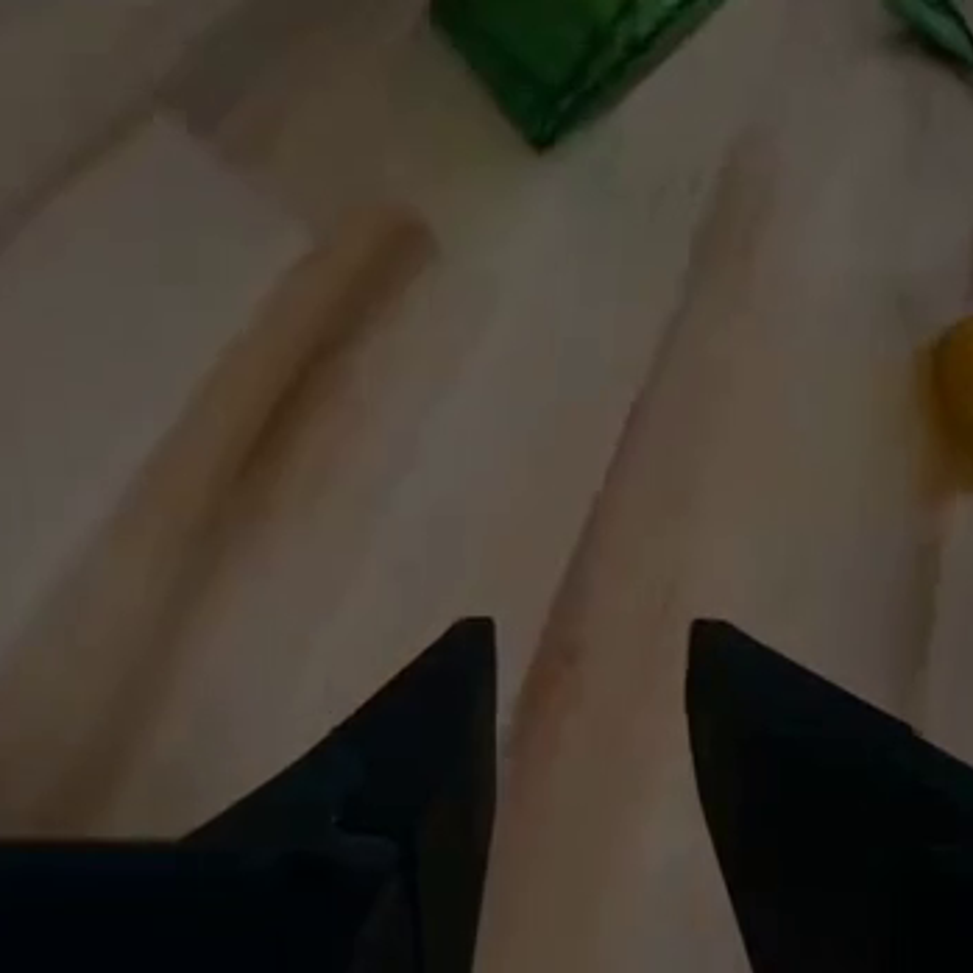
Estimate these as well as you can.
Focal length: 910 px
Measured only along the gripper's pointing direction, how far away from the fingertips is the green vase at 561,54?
17.0 centimeters or so.
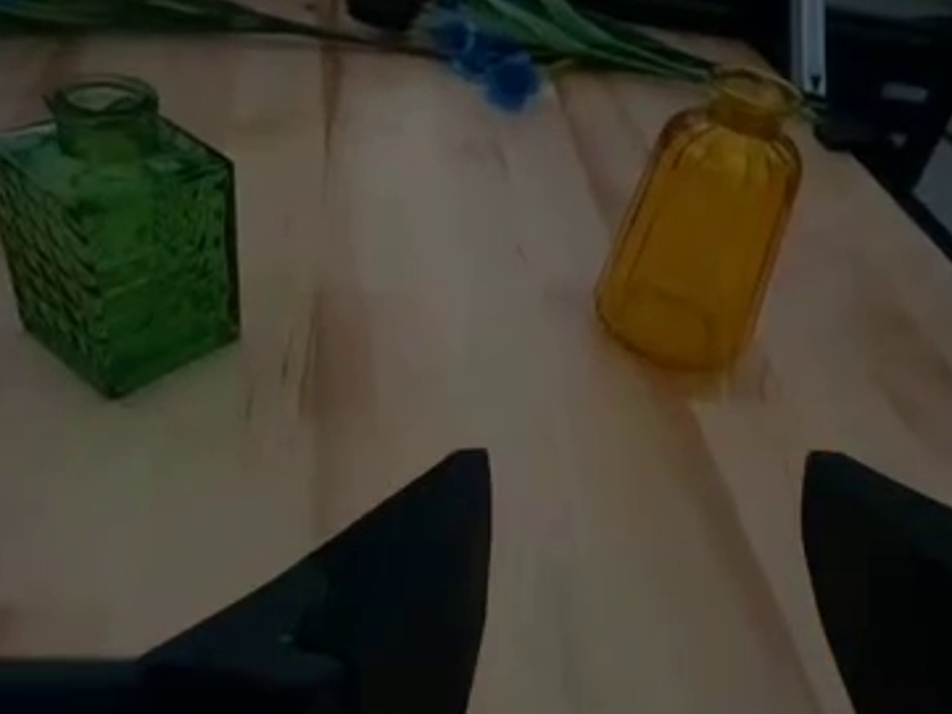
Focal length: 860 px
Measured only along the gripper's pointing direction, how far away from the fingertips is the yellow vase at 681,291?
22.0 centimeters or so.
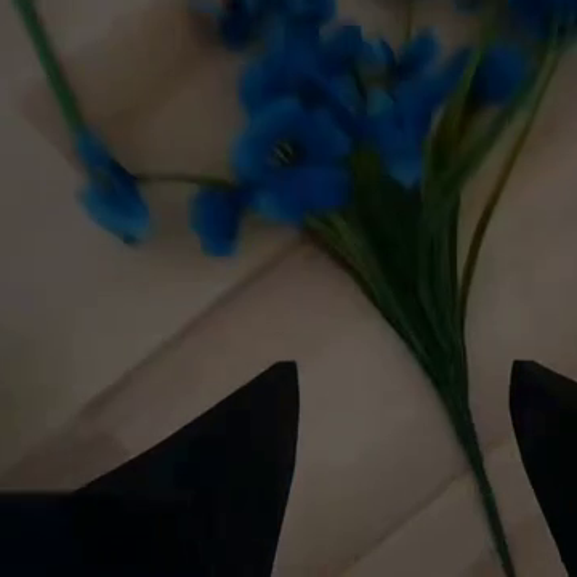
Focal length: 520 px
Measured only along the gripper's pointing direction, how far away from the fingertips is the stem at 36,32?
8.8 centimeters or so.
